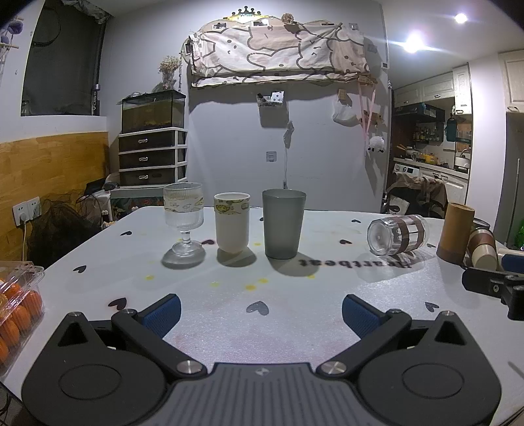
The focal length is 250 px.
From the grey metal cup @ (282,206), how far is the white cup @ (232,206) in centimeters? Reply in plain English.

8.2 centimeters or so.

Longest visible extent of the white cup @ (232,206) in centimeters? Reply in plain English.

Probably 11.0 centimeters.

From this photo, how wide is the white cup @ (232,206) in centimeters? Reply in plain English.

It measures about 5.8 centimeters.

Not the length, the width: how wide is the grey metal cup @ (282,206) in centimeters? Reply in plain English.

The grey metal cup @ (282,206): about 6.4 centimeters.

